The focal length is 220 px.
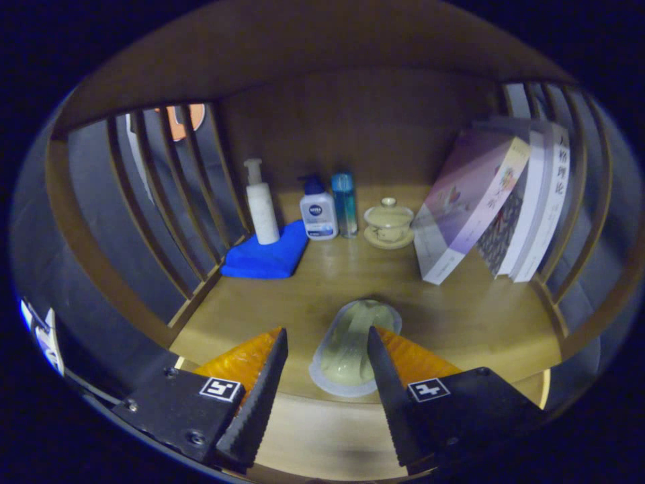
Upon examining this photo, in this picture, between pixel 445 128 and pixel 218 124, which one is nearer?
pixel 445 128

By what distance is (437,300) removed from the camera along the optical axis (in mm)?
242

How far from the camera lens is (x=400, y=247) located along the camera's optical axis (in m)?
0.346

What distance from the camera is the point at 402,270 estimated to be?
1.004 ft

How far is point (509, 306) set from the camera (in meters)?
0.192

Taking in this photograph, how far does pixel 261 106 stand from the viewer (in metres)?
0.314

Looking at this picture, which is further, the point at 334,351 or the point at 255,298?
the point at 255,298

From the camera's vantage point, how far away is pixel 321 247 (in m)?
0.398

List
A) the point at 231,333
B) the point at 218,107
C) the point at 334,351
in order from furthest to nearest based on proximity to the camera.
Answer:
the point at 218,107, the point at 231,333, the point at 334,351

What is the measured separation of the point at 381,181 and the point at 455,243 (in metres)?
0.200

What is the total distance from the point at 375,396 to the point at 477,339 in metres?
0.136

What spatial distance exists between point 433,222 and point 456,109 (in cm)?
24.4

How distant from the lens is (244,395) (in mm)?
62

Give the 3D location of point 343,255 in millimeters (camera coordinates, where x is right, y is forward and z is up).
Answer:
(36, 364, -27)

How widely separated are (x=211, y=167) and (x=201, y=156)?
53 mm

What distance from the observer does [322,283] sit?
312 mm

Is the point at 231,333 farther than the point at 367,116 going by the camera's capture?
No

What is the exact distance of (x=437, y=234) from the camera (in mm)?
271

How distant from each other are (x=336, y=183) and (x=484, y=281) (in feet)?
0.962

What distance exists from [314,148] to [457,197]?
0.257 metres

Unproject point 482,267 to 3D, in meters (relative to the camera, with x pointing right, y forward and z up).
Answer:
(0.250, 0.269, -0.046)

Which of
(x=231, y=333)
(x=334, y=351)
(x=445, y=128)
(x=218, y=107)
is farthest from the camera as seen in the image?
(x=218, y=107)

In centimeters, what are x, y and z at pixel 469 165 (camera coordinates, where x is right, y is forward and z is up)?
(19.3, 21.8, 11.8)
